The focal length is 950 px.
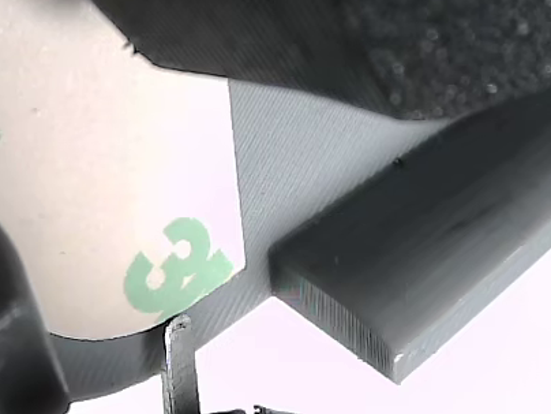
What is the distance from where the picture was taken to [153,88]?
0.09 m

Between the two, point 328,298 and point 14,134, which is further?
point 328,298

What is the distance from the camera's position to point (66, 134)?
0.08 meters

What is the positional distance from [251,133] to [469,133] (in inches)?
1.67

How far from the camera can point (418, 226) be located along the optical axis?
120 millimetres

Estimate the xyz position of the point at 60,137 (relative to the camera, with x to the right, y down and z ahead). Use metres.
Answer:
(-0.019, -0.006, 0.083)

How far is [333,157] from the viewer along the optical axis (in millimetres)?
117

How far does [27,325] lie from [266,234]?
2.12 inches

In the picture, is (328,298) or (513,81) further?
(328,298)

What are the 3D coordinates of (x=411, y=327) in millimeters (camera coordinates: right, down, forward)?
(16, 14, 109)

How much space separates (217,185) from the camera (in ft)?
0.33

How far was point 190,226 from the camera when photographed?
0.10 m

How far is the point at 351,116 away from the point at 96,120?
40 mm

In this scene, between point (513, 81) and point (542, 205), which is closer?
point (513, 81)

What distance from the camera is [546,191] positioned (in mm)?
125

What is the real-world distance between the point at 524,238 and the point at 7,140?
7.0cm

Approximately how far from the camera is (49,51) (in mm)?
77

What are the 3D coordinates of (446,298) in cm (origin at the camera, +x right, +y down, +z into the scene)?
(2.1, 1.1, 11.2)

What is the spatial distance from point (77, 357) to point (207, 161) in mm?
25

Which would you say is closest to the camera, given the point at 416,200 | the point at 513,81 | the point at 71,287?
the point at 513,81

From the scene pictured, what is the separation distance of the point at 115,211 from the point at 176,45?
31mm

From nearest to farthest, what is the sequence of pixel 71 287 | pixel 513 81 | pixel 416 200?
pixel 513 81 → pixel 71 287 → pixel 416 200

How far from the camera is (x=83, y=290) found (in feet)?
0.31
